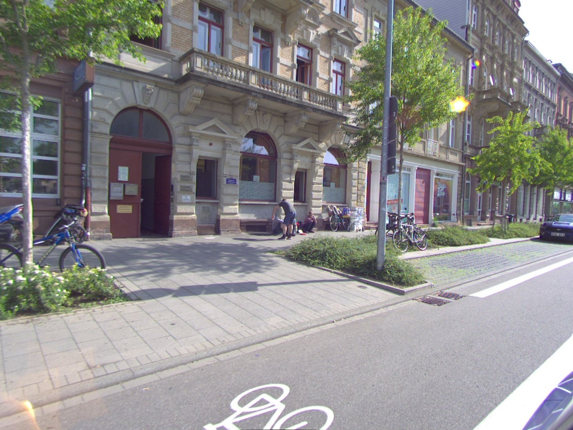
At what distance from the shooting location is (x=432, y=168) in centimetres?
2291

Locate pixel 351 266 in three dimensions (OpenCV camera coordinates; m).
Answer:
(1.43, 1.09, 7.89)

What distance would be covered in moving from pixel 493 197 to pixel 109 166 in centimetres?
3007

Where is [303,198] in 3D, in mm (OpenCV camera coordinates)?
(764, -734, 16107)

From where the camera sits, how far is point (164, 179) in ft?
39.5

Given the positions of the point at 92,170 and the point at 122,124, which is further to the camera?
the point at 122,124

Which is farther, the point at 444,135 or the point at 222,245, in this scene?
the point at 444,135

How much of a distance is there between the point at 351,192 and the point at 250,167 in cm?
507

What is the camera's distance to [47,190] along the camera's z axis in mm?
9570

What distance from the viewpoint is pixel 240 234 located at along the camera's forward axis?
1298 centimetres

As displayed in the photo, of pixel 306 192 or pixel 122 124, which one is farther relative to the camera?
pixel 306 192

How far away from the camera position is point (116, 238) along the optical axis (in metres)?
10.7

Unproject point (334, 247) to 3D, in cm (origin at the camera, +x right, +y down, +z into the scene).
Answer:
(115, 76, 864)

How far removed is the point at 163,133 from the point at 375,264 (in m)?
8.74

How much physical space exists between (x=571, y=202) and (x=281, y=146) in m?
49.1

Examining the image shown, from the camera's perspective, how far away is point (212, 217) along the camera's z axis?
41.9ft

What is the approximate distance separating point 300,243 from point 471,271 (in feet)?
14.3

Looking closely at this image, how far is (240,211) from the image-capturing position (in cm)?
1353

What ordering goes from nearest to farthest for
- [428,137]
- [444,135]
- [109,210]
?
1. [109,210]
2. [428,137]
3. [444,135]

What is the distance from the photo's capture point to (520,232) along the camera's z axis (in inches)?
729

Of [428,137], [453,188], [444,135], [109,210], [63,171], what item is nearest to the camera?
[63,171]

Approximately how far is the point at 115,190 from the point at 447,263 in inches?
383

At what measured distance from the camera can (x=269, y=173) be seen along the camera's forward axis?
1514cm
